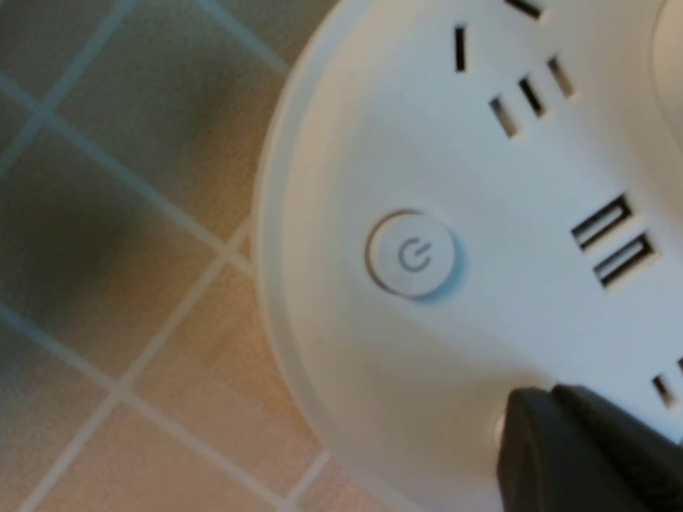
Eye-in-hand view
How far away does the surface at (x=264, y=448) sit from the point where this was shot?
1: 14.1 cm 2: 7.0 cm
Answer: 1
How far away from the viewer does the surface at (x=510, y=315) sit?
1: 6.0 cm 2: 11.3 cm
Answer: 2
Give an estimate of the distance between the surface at (x=510, y=315) and the surface at (x=264, y=448).
1: 4.5 cm 2: 6.3 cm
Answer: 2
What is the distance between the camera and the surface at (x=115, y=464)?
1: 6.6 cm 2: 13.6 cm 3: 1.6 cm 4: 3.2 cm
Answer: 2
Distance of the surface at (x=133, y=85) from camera < 16 cm?
1: No 2: Yes
Answer: 2
